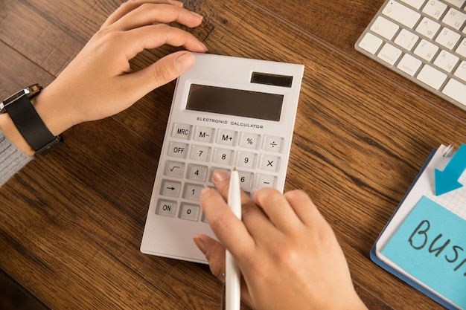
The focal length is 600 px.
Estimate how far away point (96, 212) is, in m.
0.53
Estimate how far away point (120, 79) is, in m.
0.52
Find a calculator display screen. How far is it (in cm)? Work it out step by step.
Location: (234, 102)
Opposite edges: (187, 97), (281, 108)
Apparent size = sqrt((281 - 187)**2 + (108 - 97)**2) = 95 px
True size ~ 8.1 cm
Distance = focal length * true size / apparent size = 600 * 8.1 / 95 = 51.2 cm
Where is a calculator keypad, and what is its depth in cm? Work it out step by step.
Location: (211, 160)
Opposite edges: (161, 183), (283, 140)
Apparent size = sqrt((283 - 161)**2 + (183 - 140)**2) = 129 px
True size ~ 11.0 cm
Distance = focal length * true size / apparent size = 600 * 11.0 / 129 = 51.2 cm
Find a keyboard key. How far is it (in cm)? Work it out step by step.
Location: (385, 27)
Opposite edges: (372, 24), (396, 32)
Apparent size = sqrt((396 - 372)**2 + (32 - 24)**2) = 25 px
True size ~ 2.2 cm
Distance = focal length * true size / apparent size = 600 * 2.2 / 25 = 52.8 cm
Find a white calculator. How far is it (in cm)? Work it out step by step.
Location: (219, 140)
Opposite edges: (151, 253), (269, 61)
Apparent size = sqrt((269 - 151)**2 + (253 - 61)**2) = 225 px
True size ~ 19.2 cm
Distance = focal length * true size / apparent size = 600 * 19.2 / 225 = 51.2 cm
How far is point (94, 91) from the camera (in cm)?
52.1
